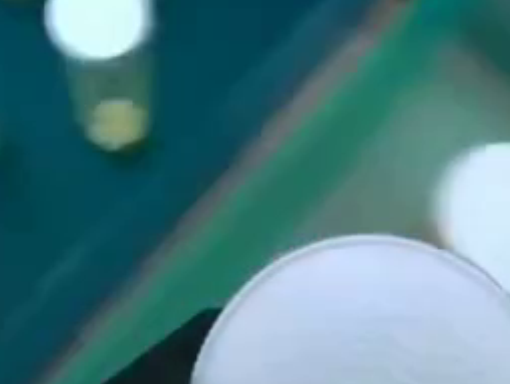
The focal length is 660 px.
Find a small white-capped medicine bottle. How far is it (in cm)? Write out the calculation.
Position in the image: (99, 21)
Opposite edges: (65, 59), (151, 59)
Span in the image = 151 - 65 = 86 px
Real span: about 2.5 cm
Depth = focal length * real span / span in the image = 660 * 2.5 / 86 = 19.2 cm
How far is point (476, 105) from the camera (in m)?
0.27
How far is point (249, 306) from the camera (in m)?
0.08
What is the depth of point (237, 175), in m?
0.24
